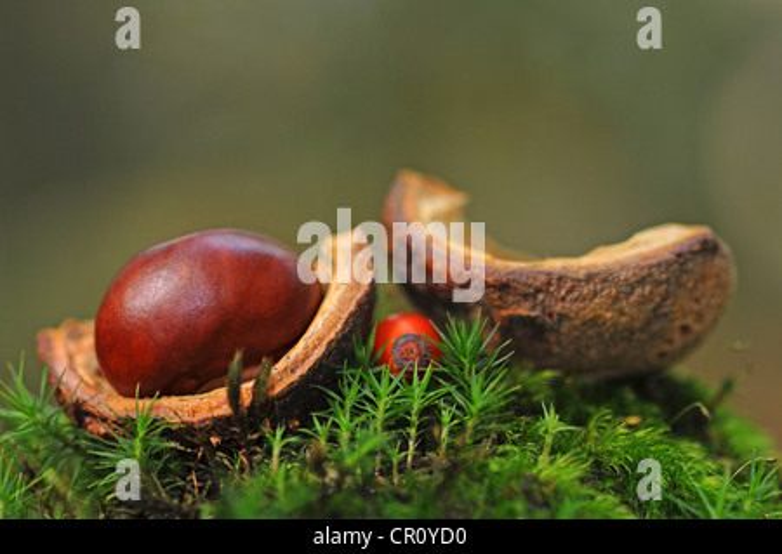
Q1. Does the red berry near <405, 342> lie beyond 0.3 m of the camera?
A1. no

Q2. How long would a straight line from the red berry near <405, 342> to the open chestnut husk near <574, 292> be? Report lengths in metres. Just the number.
A2. 0.026

Q3. How far apart are the surface at <263, 348> and the horse chestnut near <200, 311> in real space, point to point? Report lengths in metres. Just the number.
A3. 0.011

Q4. What is the distance between the surface at <459, 289> and the surface at <551, 315>, measured point to point? Report lengths in metres. Just the number.
A4. 0.014

Q5. Quick sanity check: the open chestnut husk near <574, 292> more than 0.084 m out from the camera?
A5. yes

Q6. From the camera, how far is the horse chestnut near <200, 311>? Report lengths in metres. Just the number.
A6. 0.133

Q7. At what distance from the camera does the surface at <459, 289> appear? Report lengths in metres. Just the number.
A7. 0.147

Q8. Tell me the distance from the viewpoint to the surface at <551, 315>. Report lengths in metres. Just the number.
A8. 0.144

